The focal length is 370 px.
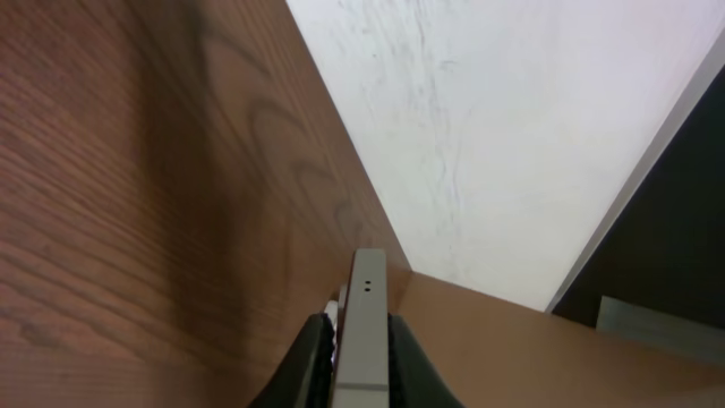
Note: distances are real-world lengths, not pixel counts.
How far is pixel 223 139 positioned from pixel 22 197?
0.155 m

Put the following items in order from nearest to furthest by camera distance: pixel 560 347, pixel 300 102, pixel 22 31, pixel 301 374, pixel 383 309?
pixel 301 374 < pixel 383 309 < pixel 22 31 < pixel 300 102 < pixel 560 347

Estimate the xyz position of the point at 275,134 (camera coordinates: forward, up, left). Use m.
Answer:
(0.405, 0.077, 0.099)

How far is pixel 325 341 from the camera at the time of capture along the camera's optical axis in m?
0.083

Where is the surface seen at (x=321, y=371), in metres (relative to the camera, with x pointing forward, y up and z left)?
(0.077, -0.035, 0.009)

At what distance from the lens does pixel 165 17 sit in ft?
0.873

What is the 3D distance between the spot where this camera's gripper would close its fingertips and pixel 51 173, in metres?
0.241

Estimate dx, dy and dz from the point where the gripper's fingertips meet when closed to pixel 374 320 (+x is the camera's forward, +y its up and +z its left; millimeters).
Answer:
(-11, 7, -3)

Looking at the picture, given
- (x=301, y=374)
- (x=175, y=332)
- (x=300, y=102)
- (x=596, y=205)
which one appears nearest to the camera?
(x=301, y=374)

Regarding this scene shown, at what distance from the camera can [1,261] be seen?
0.215m

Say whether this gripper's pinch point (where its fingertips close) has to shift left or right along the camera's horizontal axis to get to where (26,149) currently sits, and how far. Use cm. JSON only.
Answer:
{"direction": "left", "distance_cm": 19.7}

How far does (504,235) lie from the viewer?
64.4 centimetres

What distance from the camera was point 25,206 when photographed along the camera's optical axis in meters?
0.219

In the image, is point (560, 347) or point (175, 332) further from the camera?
point (560, 347)

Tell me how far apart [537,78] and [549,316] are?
761mm

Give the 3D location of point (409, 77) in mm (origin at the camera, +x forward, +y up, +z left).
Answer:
(400, 138, -48)

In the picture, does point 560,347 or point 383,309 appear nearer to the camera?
point 383,309

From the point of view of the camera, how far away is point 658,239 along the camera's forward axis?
22.36 inches

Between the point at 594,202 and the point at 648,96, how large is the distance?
0.184 meters

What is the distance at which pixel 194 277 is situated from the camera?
13.80 inches

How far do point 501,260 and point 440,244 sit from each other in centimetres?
13.1

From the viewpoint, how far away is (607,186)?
42.5cm

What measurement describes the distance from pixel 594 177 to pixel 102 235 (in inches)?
19.05

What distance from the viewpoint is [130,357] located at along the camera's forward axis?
1.012 ft

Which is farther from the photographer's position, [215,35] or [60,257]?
[215,35]

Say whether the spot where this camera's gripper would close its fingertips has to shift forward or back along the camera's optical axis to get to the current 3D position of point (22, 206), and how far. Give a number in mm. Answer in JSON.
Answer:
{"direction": "forward", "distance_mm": 122}

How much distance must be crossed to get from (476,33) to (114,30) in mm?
276
